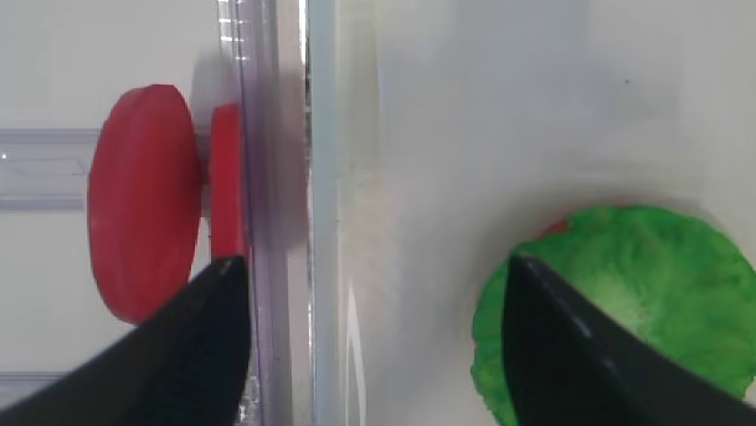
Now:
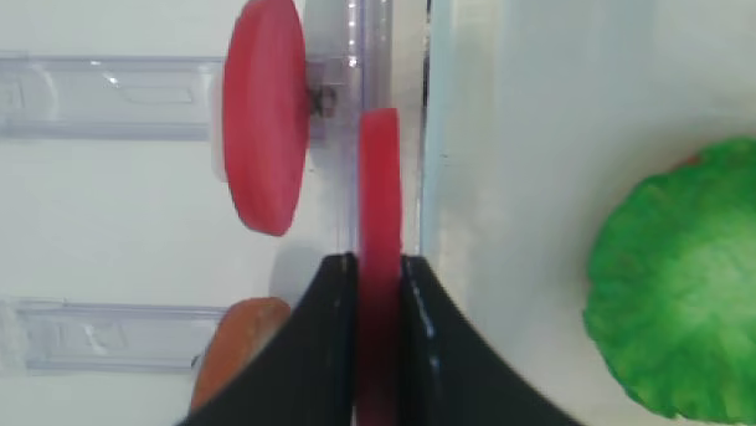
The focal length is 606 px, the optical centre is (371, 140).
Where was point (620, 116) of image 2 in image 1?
[497, 183]
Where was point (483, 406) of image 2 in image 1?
on the gripper
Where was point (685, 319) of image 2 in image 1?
hidden
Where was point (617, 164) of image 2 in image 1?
[498, 227]
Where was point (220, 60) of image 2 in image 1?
hidden
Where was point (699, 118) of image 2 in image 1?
[569, 184]
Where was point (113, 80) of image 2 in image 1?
[4, 154]
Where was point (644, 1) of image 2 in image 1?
[514, 79]
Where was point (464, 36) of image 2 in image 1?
[350, 110]
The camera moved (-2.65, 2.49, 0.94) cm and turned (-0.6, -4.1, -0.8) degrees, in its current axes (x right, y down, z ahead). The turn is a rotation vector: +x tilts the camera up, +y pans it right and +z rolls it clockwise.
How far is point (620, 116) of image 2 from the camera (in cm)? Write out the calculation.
Match in image 1: (497, 183)
Lens distortion: small
Without the rotation = (497, 183) rotated by (0.6, 4.1, 0.8) degrees = (542, 179)
Shift in x = 542 - 620 = -78 px
Pixels from centre = 542 - 371 = 171 px
Depth = (focal length * move right - pixels from centre * move ahead) / shift = (606 * (-2.65) - 171 * 0.94) / (-78) = (-1605.9 - 160.74) / (-78) = -1766.64 / (-78) = 22.6 cm
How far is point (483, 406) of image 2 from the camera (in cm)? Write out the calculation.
Match in image 1: it moves with the camera, so can't triangulate
Depth by eye: about 6.9 cm
